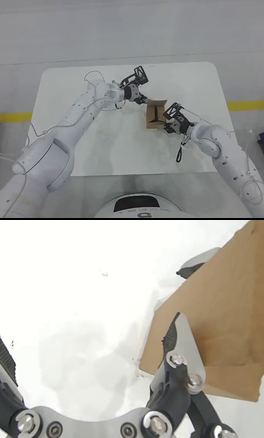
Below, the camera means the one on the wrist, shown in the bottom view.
Estimate how far from the lens the point at (64, 346) is. Give it in cm. Roughly is fine. Tell me briefly. -> 22 cm or so.
Is the point at (59, 236) or is the point at (178, 359) the farther one from the camera? Answer in a sentence. -> The point at (59, 236) lies farther out.
Check: the point at (212, 226) nearer than 50 cm to camera? Write 1 for yes and 0 for no. -> 1
depth of the point at (254, 429)
Give it in cm. Roughly is fine. Tell me briefly. -> Somewhere near 24 cm.
What's the distance to the point at (7, 295) from the camera position? Give it in cm. Roughly is fine. Tell me briefly. -> Depth: 21 cm.
What depth does the camera see the point at (120, 290) at? Give it in cm. Roughly is fine. Tell me briefly. -> Approximately 25 cm.
Distance from the point at (64, 346) to the point at (212, 226)? Give it in cm. Roughly is fine. Tell me briefly. -> Just about 31 cm.
